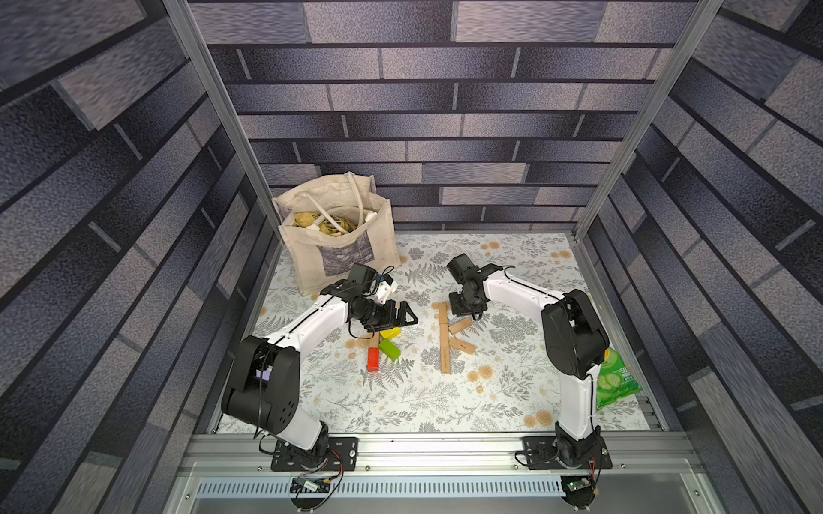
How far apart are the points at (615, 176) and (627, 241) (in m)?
0.227
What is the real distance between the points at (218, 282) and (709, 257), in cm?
124.0
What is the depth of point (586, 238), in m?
1.249
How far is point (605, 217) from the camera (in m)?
1.114
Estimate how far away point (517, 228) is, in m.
1.278
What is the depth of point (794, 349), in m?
0.558
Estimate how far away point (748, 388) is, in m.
0.634
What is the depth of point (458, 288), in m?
1.072
